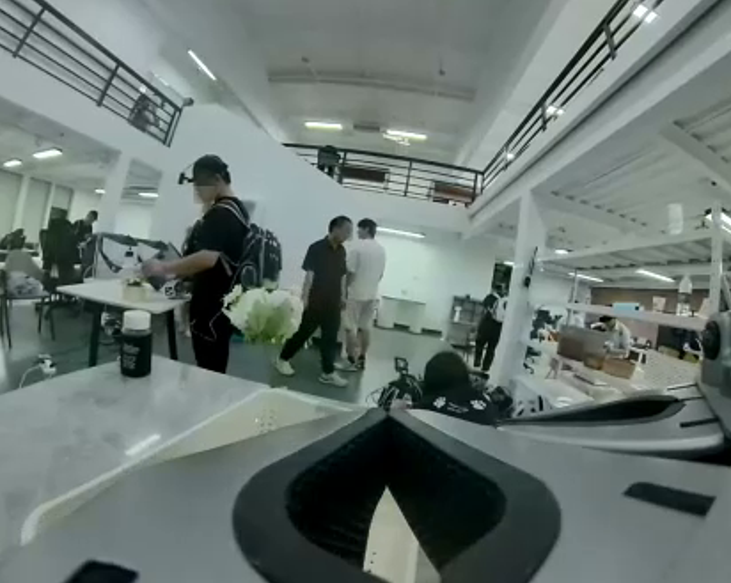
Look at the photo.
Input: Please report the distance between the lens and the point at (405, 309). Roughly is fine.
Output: Estimated at 227 in.
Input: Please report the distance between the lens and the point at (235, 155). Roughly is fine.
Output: Estimated at 146 in.
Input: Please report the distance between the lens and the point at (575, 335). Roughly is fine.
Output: Estimated at 64 in.
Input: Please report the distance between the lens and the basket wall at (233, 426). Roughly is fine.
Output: Estimated at 13 in.
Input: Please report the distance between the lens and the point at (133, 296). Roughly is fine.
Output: Estimated at 46 in.
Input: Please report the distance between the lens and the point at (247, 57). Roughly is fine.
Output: Estimated at 189 in.
